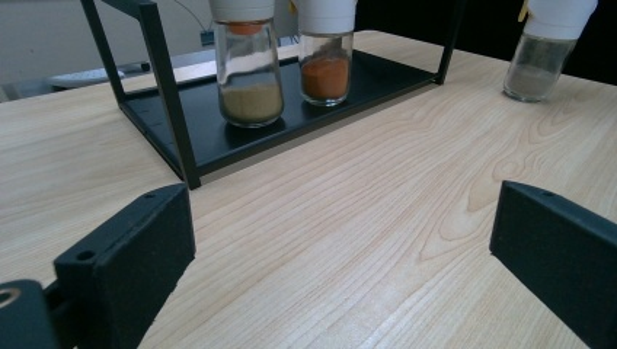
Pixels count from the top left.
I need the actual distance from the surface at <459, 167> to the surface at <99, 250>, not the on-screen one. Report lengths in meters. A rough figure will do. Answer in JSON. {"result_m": 0.34}
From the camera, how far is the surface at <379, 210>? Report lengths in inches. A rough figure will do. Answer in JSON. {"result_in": 11}
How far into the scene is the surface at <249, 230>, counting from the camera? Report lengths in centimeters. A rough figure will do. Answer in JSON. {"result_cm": 25}
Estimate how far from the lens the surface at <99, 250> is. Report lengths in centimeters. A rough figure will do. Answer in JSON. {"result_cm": 6}
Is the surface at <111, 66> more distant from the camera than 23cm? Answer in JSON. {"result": true}
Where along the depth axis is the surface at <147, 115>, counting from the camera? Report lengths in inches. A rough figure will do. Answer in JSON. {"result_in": 15}
